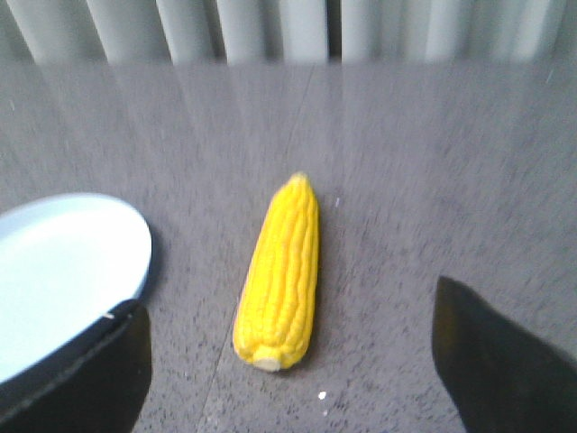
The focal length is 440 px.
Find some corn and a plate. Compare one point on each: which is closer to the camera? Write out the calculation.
Corn: at (273, 324), depth ≈ 27.2 cm
Plate: at (75, 250), depth ≈ 39.7 cm
Depths: 27.2 < 39.7
Answer: corn
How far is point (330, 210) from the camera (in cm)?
40.4
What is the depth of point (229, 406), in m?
0.28
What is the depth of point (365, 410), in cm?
27.4
